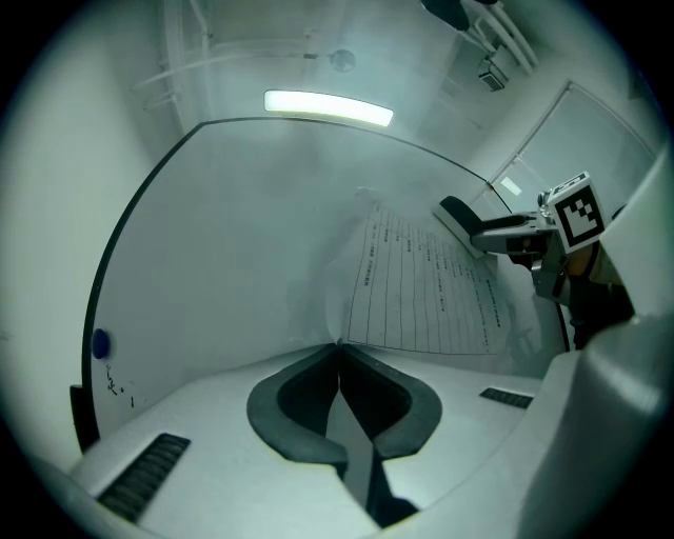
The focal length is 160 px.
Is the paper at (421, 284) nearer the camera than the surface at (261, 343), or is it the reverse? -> The surface at (261, 343).
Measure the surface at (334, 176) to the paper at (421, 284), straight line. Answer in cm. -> 19.3 cm.
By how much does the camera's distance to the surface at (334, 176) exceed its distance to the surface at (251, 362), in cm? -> 10.5 cm.
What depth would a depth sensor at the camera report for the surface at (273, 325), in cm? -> 12.6 cm.
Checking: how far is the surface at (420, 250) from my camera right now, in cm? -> 19.5 cm.
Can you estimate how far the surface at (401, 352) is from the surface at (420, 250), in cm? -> 12.9 cm.
